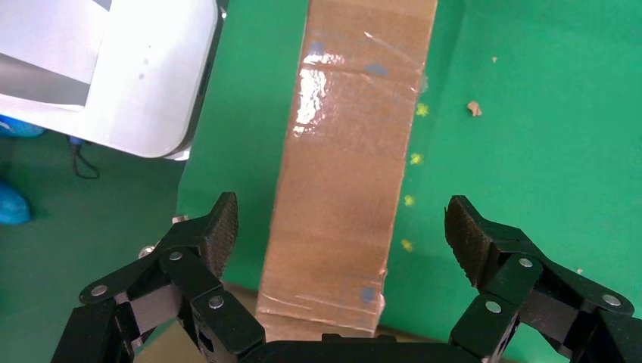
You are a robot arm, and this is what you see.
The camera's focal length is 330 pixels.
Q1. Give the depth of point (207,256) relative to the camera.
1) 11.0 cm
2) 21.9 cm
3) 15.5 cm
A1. 1)

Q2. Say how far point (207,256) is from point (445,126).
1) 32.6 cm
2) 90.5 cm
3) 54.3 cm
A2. 1)

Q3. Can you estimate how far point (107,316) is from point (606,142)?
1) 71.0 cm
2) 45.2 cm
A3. 2)

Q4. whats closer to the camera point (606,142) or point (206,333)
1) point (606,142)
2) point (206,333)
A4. 2)

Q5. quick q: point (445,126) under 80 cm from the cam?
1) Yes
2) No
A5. 1)

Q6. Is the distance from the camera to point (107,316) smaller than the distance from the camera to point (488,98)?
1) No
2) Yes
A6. 2)

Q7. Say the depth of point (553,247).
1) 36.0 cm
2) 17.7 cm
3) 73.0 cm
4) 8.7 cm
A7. 1)

